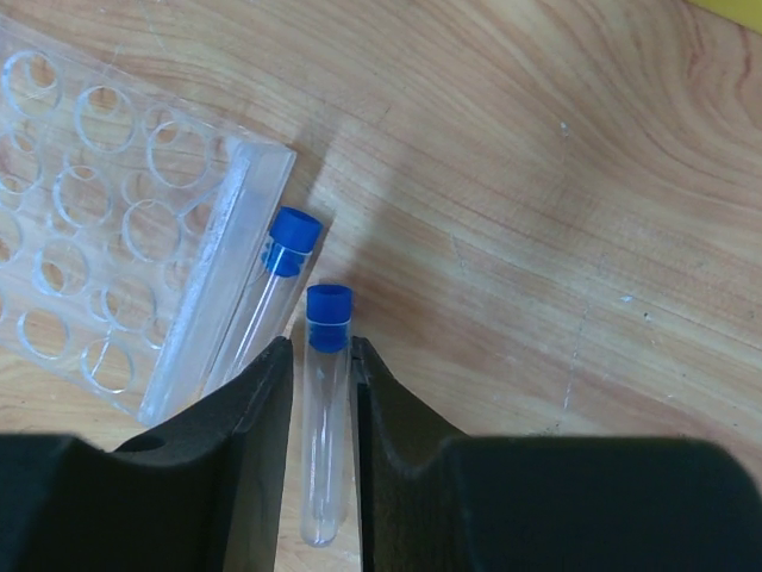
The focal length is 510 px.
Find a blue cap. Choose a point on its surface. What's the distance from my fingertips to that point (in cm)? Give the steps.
Where the fingertips would meet: pixel (321, 350), depth ≈ 14.9 cm
Blue cap: pixel (330, 297), depth ≈ 13.9 cm
Ahead = object depth − fingertip depth = 13.9 − 14.9 = -1.0 cm
Right of the fingertips ≈ 0.3 cm
Down from the fingertips ≈ -1.6 cm
Distance = √(ahead² + right² + down²) = √((-1.0)² + 0.3² + (-1.6)²) = 1.9 cm
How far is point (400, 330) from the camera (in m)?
0.149
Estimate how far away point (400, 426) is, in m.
0.083
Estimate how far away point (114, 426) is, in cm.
17.2
